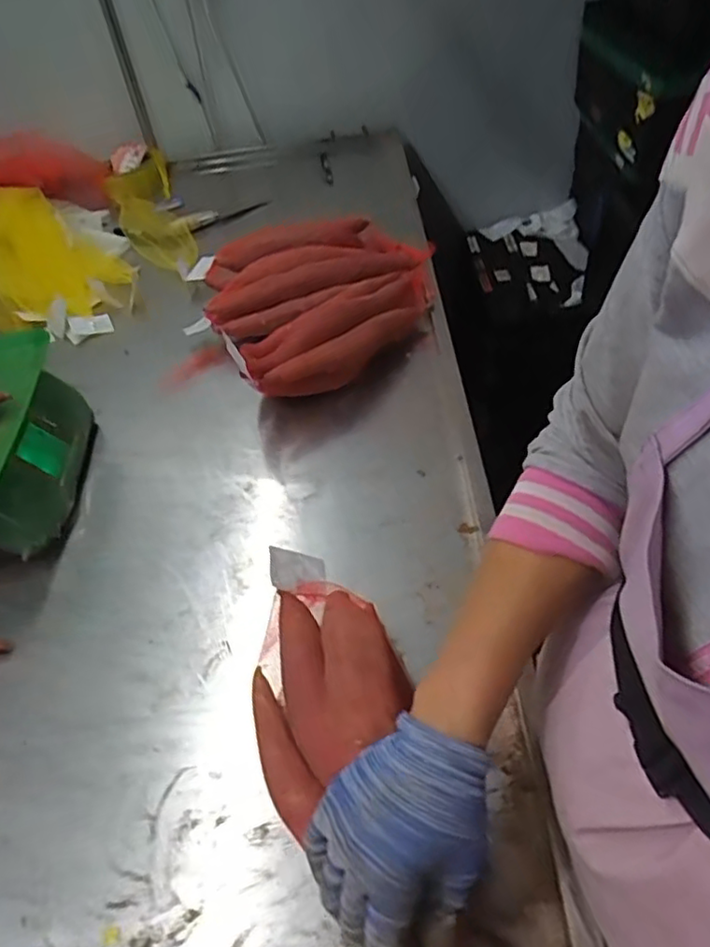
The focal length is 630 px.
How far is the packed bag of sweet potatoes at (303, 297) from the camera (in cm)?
86.8
